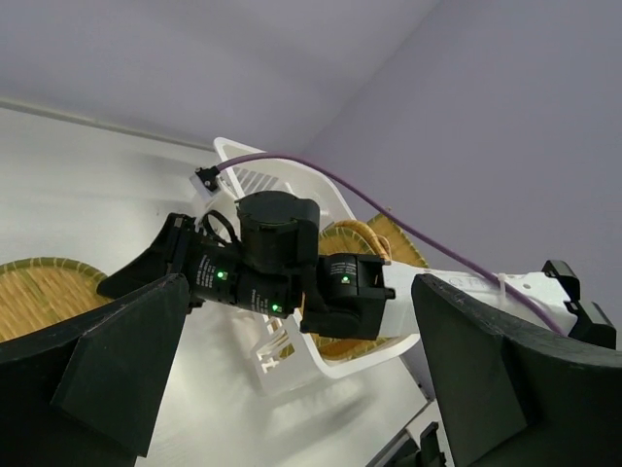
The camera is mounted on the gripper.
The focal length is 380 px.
Query: Give a pixel on a white rack, and its distance along the optical axis in centimetres.
Result: column 320, row 360, 45.7 centimeters
Query: Farther one, the surface at column 220, row 444 or the surface at column 21, row 54?
Result: The surface at column 21, row 54
Query: Can you tell if the surface at column 454, row 164 is more than 200 centimeters away from the camera? Yes or no?
Result: No
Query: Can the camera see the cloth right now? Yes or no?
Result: No
Query: What's the distance from my viewpoint to the plate at column 39, row 292?
Result: Approx. 37.7 centimeters
